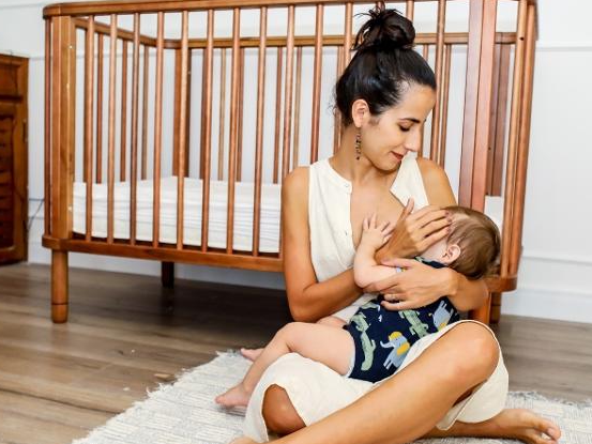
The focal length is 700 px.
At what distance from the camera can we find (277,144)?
7.31 feet

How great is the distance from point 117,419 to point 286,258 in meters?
0.44

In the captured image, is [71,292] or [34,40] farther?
[34,40]

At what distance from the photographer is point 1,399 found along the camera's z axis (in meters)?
1.44

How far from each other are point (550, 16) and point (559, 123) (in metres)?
0.35

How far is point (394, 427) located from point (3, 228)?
2437mm

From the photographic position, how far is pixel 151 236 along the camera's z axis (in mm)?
1923

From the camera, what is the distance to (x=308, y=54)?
8.50 feet

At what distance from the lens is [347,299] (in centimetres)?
129

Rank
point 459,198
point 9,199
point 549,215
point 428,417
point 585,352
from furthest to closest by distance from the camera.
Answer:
point 9,199
point 549,215
point 585,352
point 459,198
point 428,417

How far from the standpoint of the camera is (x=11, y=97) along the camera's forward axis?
2.97 meters

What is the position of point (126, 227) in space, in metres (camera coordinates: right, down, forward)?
(-0.47, 0.01, 1.96)

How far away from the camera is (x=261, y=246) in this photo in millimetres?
1792

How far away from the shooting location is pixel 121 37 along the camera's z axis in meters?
2.16

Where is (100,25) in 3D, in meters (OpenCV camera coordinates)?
(-0.57, -0.57, 2.05)

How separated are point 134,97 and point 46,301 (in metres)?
0.84

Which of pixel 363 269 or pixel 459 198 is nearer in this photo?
pixel 363 269

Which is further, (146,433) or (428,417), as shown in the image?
(146,433)

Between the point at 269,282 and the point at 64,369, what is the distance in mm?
1158

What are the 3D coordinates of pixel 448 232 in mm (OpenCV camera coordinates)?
(263, 19, 1208)

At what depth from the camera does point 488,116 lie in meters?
1.52

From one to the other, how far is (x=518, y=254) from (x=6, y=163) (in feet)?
7.25

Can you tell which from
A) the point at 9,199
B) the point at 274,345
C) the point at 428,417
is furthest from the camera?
the point at 9,199
